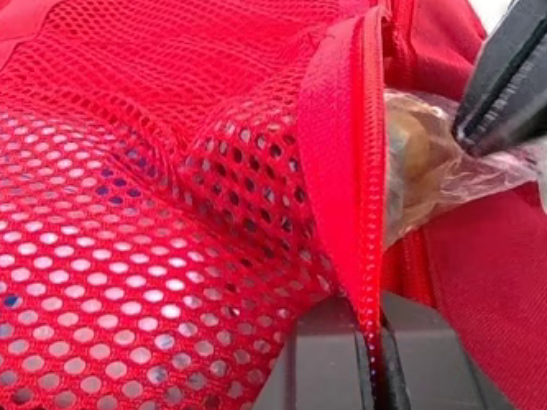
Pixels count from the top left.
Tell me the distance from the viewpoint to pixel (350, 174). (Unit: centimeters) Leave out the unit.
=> 9.4
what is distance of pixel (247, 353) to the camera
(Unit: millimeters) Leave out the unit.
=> 101
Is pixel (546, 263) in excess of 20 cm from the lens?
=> No.
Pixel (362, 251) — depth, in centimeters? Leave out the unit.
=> 8.7
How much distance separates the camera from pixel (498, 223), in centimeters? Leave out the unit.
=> 14.1
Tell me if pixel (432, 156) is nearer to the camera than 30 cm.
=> Yes.
